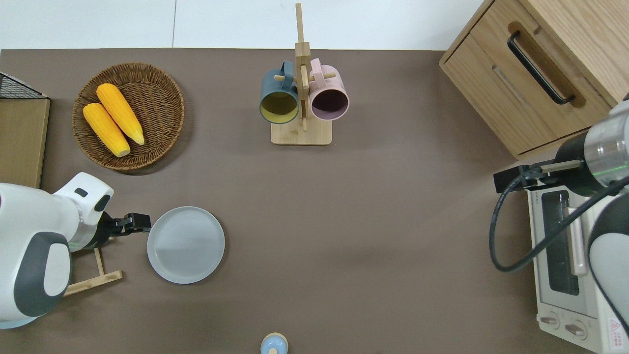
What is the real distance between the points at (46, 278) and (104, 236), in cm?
17.1
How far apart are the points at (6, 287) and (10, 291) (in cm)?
0.7
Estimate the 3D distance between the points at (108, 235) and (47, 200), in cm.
15.9
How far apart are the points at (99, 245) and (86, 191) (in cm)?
11.3
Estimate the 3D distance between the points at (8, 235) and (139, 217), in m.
0.251
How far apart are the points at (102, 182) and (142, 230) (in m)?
0.159
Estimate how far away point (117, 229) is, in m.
0.644
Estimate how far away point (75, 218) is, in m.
0.527
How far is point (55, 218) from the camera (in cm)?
48.6
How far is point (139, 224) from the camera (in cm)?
66.4
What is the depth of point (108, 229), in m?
0.617
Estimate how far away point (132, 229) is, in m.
0.685
